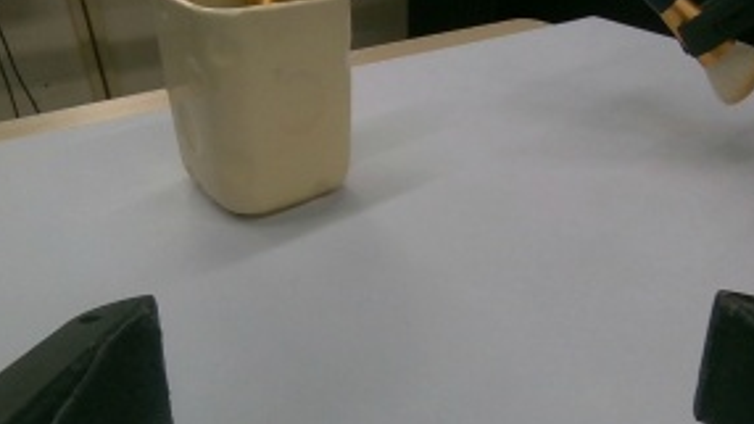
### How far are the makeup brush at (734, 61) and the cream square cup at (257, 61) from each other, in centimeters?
28.9 centimeters

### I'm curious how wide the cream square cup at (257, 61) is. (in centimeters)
9.4 centimeters

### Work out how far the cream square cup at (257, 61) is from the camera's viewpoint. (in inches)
10.3 inches

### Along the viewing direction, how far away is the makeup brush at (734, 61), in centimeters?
34.7 centimeters

